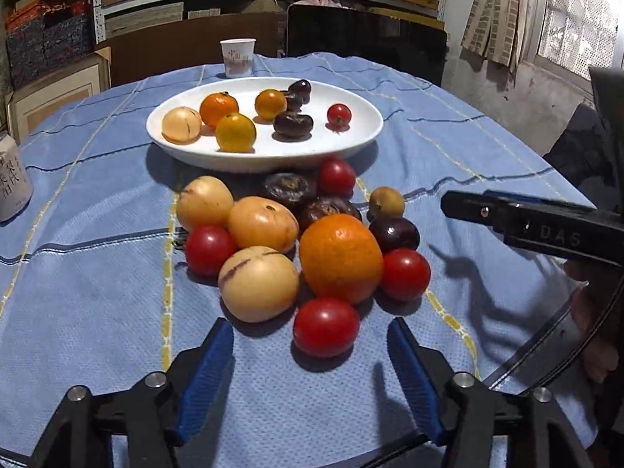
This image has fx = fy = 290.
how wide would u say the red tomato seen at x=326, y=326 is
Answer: 30 mm
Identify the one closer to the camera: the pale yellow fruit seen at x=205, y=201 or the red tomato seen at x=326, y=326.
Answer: the red tomato
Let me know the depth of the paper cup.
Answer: 460 mm
